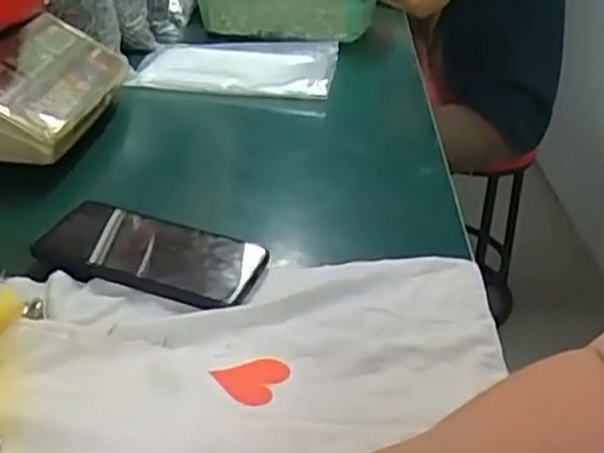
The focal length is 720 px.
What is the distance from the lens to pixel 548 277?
1889 mm

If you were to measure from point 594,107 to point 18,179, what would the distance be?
152.0cm

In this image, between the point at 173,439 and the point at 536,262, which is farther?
the point at 536,262

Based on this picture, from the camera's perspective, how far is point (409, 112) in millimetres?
1287

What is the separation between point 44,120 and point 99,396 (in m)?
0.334

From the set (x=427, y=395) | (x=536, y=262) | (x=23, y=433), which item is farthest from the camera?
(x=536, y=262)

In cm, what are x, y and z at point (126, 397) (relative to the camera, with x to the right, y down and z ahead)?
(-10.1, 9.9, 40.8)

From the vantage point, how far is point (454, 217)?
2.171 ft

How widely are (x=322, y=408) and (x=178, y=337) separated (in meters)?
0.106

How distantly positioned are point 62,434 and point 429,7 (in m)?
1.065

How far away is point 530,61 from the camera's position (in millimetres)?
1359

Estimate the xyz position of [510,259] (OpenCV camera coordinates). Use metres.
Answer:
(0.524, 0.084, 1.811)

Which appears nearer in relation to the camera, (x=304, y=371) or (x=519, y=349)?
(x=304, y=371)

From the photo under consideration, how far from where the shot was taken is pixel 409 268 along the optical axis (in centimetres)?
54.5

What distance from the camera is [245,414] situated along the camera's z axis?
0.401 metres

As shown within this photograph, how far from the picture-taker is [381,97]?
118.7 cm

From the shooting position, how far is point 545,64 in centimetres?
139.9

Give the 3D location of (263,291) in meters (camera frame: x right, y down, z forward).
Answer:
(-0.027, 0.045, 0.500)

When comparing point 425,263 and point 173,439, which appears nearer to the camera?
point 173,439

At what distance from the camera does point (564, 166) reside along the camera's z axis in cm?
180.8

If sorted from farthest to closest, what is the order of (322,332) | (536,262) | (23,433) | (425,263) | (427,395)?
(536,262), (425,263), (322,332), (427,395), (23,433)

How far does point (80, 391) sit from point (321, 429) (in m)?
0.140

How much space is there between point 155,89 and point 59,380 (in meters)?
0.540
